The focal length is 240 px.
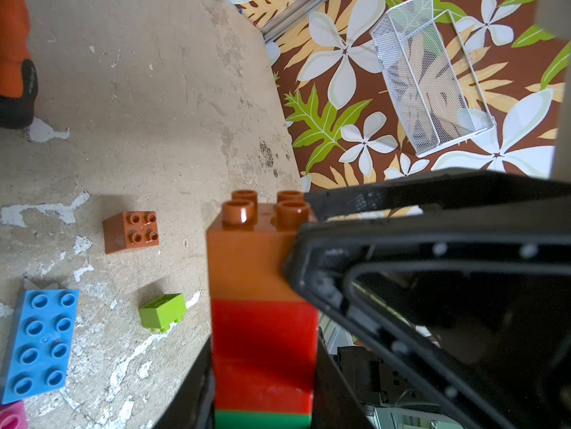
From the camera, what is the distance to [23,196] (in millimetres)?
171

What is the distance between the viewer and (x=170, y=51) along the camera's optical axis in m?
0.341

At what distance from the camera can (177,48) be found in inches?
13.93

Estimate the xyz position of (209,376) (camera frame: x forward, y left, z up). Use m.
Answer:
(0.073, 0.024, -0.047)

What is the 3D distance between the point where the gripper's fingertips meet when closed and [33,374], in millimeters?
176

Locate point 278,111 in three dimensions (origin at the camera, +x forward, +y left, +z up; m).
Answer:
(0.639, 0.022, 0.258)

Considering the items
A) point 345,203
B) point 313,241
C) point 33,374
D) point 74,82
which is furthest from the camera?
point 74,82

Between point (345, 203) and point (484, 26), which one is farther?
point (484, 26)

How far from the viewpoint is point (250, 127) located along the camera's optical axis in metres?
0.497

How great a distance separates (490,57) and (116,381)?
2.594 feet

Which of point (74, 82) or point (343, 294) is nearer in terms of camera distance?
point (343, 294)

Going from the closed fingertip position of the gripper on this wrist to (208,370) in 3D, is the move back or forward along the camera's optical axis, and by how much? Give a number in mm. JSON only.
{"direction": "back", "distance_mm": 22}

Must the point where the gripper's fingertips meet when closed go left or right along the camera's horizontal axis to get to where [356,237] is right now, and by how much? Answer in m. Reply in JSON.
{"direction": "right", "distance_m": 0.024}

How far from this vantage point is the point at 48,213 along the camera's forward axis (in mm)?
183

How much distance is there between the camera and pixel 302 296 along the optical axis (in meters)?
0.063

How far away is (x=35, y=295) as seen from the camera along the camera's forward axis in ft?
0.509

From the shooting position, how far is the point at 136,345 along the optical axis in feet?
0.735

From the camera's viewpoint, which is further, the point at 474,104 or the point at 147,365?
the point at 474,104

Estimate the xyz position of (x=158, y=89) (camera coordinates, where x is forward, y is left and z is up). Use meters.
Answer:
(0.307, 0.171, 0.157)

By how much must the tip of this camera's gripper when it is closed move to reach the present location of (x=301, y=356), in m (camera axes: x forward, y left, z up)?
(-0.021, -0.013, 0.008)

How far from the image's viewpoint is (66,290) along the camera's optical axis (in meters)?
0.170

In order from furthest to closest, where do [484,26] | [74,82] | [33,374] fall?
[484,26], [74,82], [33,374]

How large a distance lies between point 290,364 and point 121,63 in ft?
1.133

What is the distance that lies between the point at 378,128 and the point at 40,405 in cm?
71.7

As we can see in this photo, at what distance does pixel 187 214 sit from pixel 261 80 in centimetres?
42.5

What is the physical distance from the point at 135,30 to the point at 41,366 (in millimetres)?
352

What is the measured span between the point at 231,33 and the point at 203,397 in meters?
0.616
